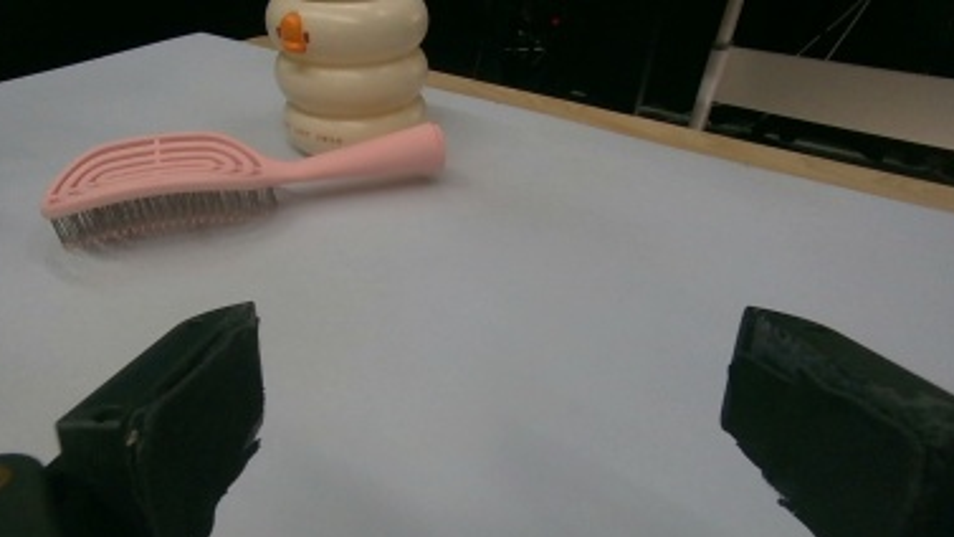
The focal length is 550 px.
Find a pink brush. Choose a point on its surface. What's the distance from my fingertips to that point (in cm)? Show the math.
Where the fingertips would meet: pixel (480, 335), depth ≈ 11.2 cm
Pink brush: pixel (168, 183), depth ≈ 28.6 cm
Ahead = object depth - fingertip depth = 28.6 - 11.2 = 17.4 cm
Right of the fingertips ≈ -14.9 cm
Down from the fingertips ≈ -6.9 cm
Straight-line distance = sqrt(ahead^2 + right^2 + down^2) = sqrt(17.4^2 + (-14.9)^2 + (-6.9)^2) = 23.9 cm
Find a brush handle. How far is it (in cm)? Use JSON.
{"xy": [406, 153], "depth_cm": 33.4}
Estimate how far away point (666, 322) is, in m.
0.252
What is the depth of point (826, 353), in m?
0.071
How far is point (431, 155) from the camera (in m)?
0.337
